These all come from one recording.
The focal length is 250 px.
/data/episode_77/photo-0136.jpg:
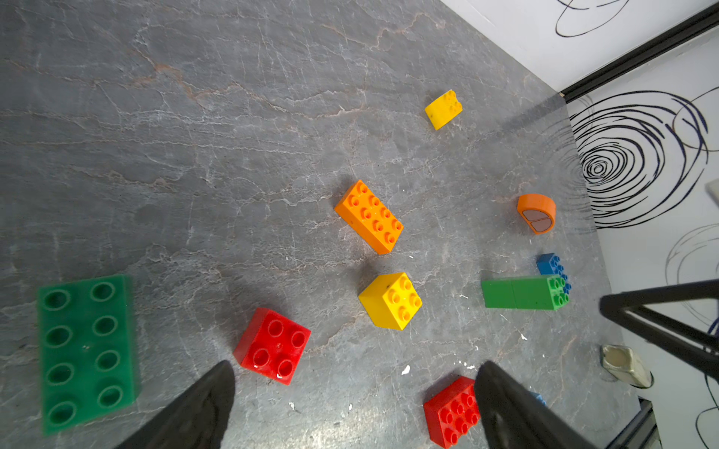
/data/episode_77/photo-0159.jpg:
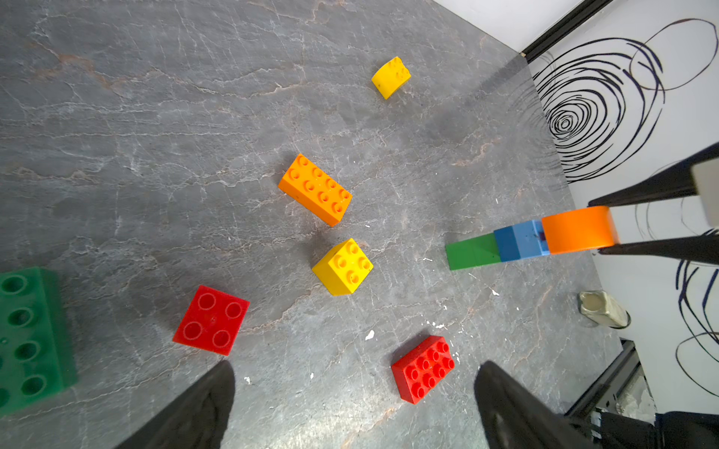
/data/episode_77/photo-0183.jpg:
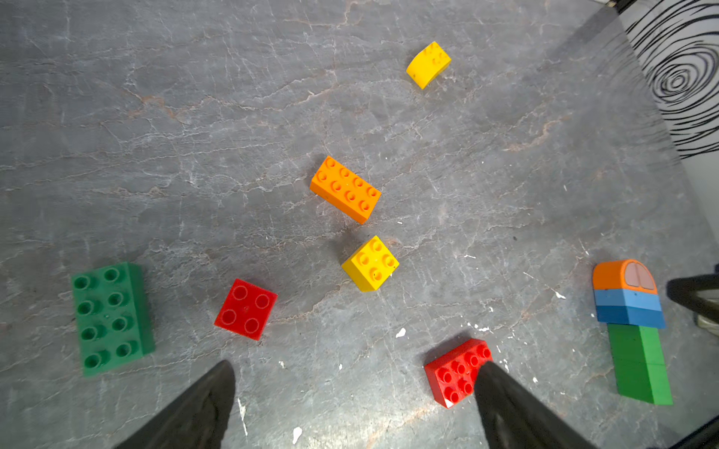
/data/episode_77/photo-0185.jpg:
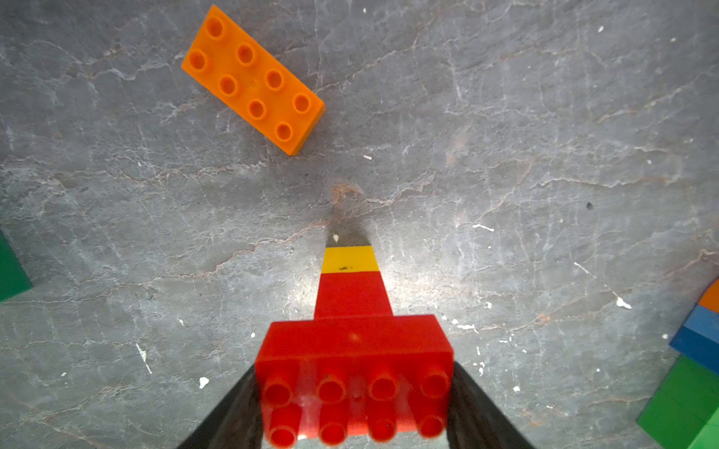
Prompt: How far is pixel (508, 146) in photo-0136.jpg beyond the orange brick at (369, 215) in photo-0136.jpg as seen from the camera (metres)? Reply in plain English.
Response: Pixel (508, 146) in photo-0136.jpg sits 0.220 m further back.

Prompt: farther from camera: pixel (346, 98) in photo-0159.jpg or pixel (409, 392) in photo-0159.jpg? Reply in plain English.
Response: I think pixel (346, 98) in photo-0159.jpg.

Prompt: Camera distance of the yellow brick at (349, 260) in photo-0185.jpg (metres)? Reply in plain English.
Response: Estimated at 0.150 m.

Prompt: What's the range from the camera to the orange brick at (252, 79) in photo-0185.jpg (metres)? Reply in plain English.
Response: Somewhere near 0.124 m.

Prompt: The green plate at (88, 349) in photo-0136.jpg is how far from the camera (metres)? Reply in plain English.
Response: Close to 0.122 m.

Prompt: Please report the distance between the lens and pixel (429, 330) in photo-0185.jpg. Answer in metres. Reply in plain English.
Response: That's 0.091 m.

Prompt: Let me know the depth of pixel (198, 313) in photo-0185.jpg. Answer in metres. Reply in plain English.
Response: 0.176 m or so.

